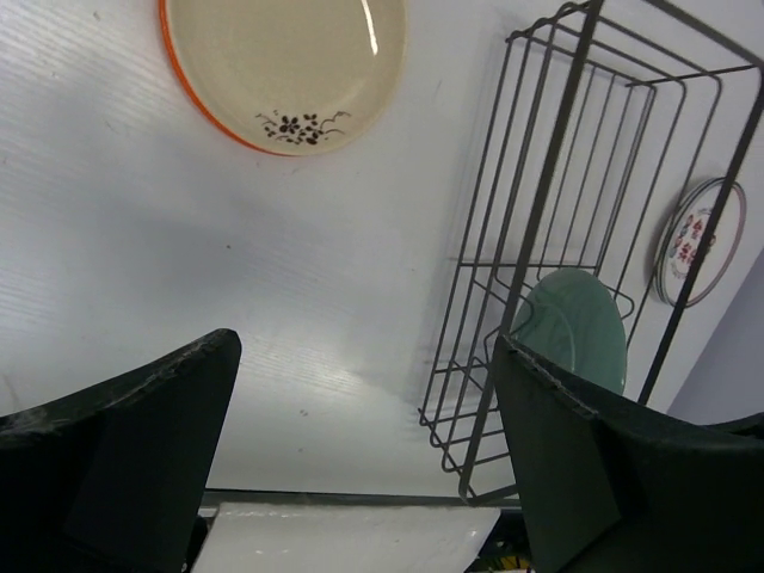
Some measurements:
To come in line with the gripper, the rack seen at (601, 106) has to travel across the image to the left.
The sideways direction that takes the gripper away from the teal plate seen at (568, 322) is left.
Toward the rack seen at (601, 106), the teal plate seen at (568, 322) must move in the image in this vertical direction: up.
